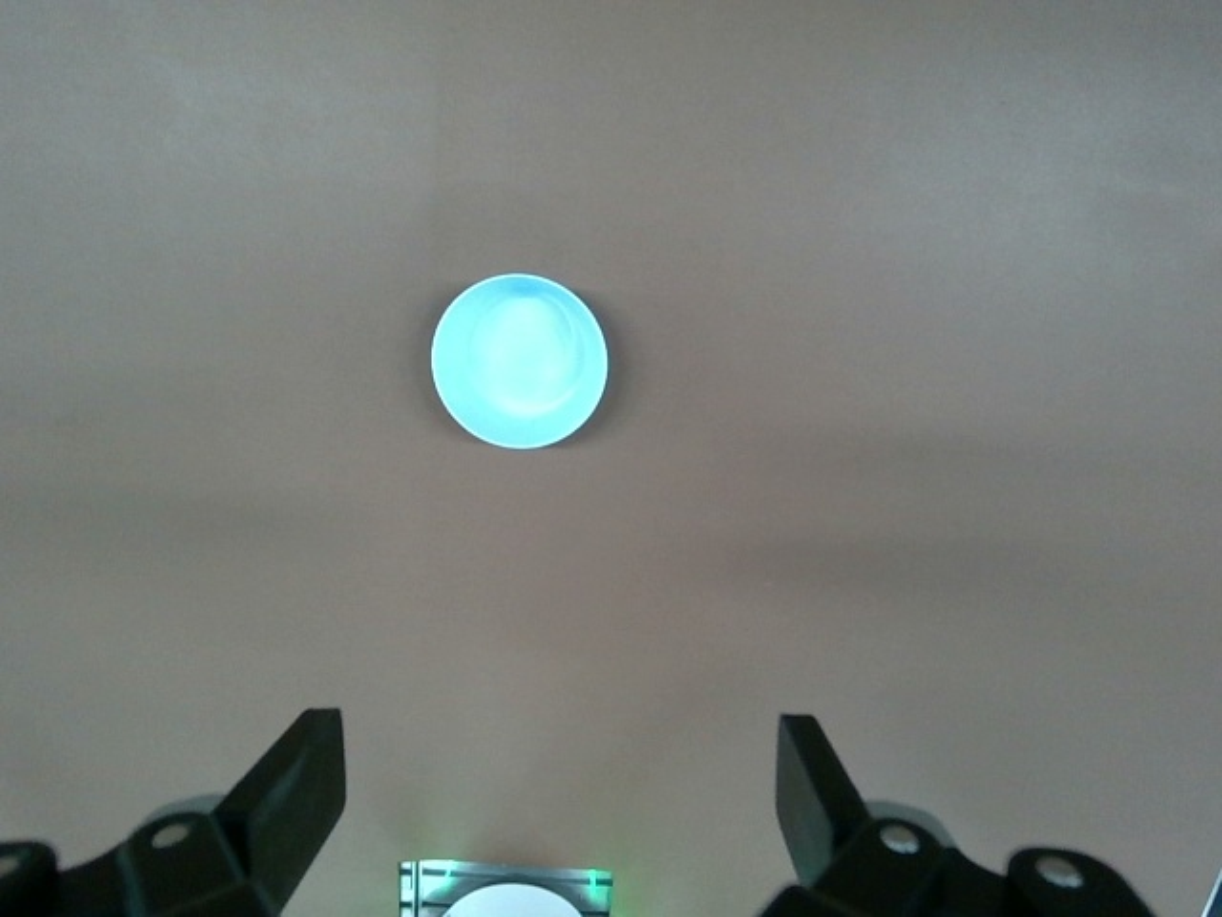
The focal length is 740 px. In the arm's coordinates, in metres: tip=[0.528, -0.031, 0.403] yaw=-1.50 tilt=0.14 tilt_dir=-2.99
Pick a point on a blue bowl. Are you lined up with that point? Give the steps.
Blue bowl: pixel (520, 348)
Going straight down, the gripper lands at: (588, 414)
Gap right in the picture: about -0.049 m
Gap up in the picture: about 0.043 m
Picture right, in the arm's axes = (cos(yaw), sin(yaw)) = (cos(-1.50), sin(-1.50)) = (0.071, -0.997)
Picture up, in the arm's axes = (-sin(yaw), cos(yaw)) = (0.997, 0.071)
Move = gap right * picture right + gap up * picture up = -0.049 * (0.071, -0.997) + 0.043 * (0.997, 0.071) = (0.039, 0.052) m
Target = tip + move = (0.528, -0.031) + (0.039, 0.052) = (0.567, 0.021) m
Distance to move = sqrt(0.039^2 + 0.052^2) = 0.065 m
Lined up (within 0.02 m)? 0.065 >= 0.02, so no
